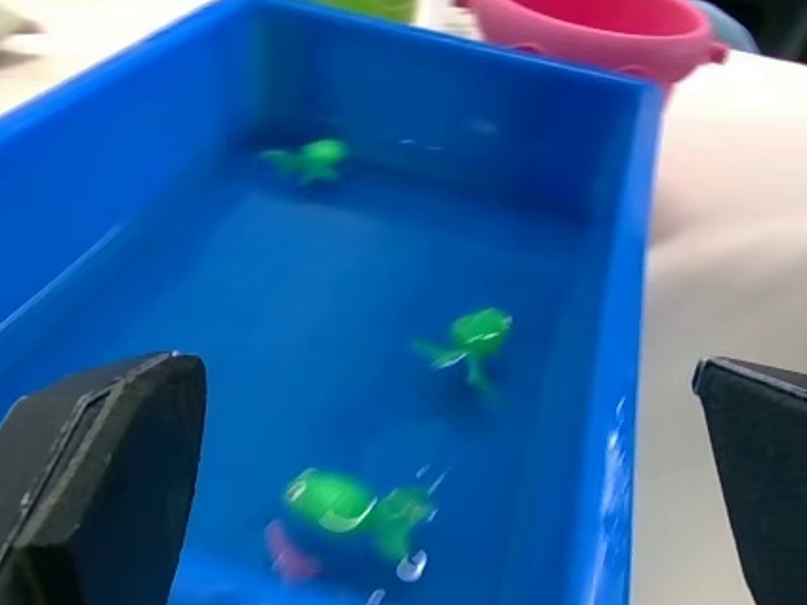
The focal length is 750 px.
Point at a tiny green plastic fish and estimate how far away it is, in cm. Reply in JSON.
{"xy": [331, 500], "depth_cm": 19.6}
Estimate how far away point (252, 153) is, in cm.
36.5
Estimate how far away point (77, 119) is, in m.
0.242
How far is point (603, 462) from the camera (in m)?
0.157
